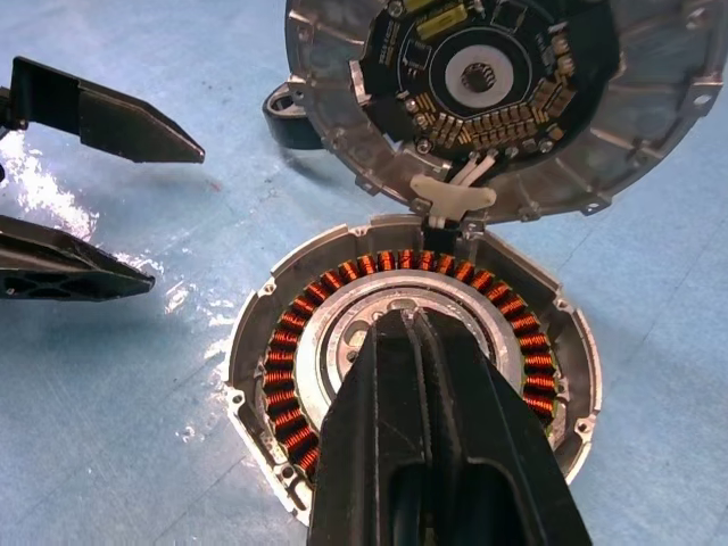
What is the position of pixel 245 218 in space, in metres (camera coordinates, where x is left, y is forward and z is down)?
(0.050, 0.199, -0.024)

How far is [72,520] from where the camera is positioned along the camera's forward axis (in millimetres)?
132

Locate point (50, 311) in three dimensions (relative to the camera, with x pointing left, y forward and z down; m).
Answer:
(0.122, 0.176, 0.015)

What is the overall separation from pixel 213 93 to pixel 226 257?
0.124 meters

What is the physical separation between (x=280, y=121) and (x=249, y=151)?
0.035 meters

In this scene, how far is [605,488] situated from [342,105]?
131mm

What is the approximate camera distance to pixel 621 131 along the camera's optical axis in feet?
0.341

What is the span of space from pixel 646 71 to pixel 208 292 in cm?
15.4

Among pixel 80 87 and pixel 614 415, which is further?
pixel 80 87

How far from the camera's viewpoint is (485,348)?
123mm

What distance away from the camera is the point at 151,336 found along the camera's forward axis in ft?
0.549

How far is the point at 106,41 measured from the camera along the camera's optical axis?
1.007 ft

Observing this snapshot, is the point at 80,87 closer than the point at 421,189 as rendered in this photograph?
No

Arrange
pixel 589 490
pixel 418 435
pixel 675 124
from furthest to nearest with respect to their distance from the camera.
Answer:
pixel 589 490, pixel 675 124, pixel 418 435

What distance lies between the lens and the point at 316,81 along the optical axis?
0.385ft

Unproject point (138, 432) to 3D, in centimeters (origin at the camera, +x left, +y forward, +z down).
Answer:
(7.2, 14.6, 5.3)

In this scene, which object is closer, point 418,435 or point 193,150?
point 418,435

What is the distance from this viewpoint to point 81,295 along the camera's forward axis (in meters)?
0.150

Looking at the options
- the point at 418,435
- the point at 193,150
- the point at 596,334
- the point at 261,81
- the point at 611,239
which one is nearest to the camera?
the point at 418,435

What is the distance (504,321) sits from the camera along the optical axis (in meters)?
0.128

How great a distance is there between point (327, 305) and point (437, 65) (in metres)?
0.071

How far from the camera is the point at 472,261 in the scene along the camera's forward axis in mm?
146

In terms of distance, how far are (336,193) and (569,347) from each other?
0.389 feet
